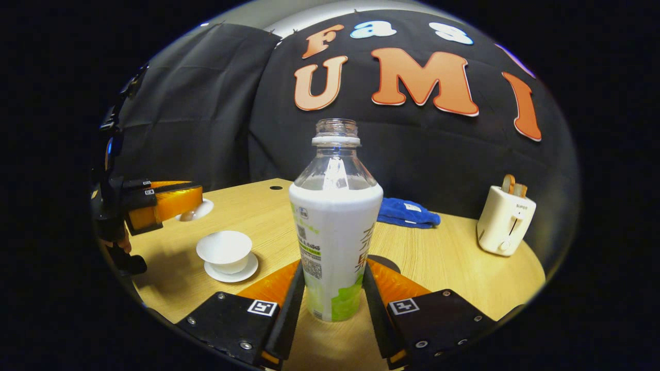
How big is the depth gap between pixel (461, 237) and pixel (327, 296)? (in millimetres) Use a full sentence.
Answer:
Along the viewing axis, pixel (461, 237) lies beyond pixel (327, 296) by 208 mm.
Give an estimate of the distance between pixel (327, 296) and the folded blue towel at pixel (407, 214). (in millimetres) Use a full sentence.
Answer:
The vector from pixel (327, 296) to the folded blue towel at pixel (407, 214) has a length of 350 mm.
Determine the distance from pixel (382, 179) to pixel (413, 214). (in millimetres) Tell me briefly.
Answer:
Straight-line distance, pixel (382, 179) to pixel (413, 214): 182 mm.
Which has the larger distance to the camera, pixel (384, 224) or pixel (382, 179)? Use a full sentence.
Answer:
From the camera's viewpoint, the farther of pixel (384, 224) and pixel (382, 179) is pixel (382, 179).
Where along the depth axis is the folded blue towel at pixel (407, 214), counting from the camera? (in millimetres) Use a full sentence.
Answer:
The estimated depth of the folded blue towel at pixel (407, 214) from the camera is 388 mm.
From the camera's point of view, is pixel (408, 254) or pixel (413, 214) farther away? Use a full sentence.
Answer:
In terms of distance to the camera, between pixel (413, 214) and pixel (408, 254) the larger belongs to pixel (413, 214).
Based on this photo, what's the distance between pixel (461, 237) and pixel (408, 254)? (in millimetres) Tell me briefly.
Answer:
Straight-line distance, pixel (461, 237) to pixel (408, 254): 192 mm.
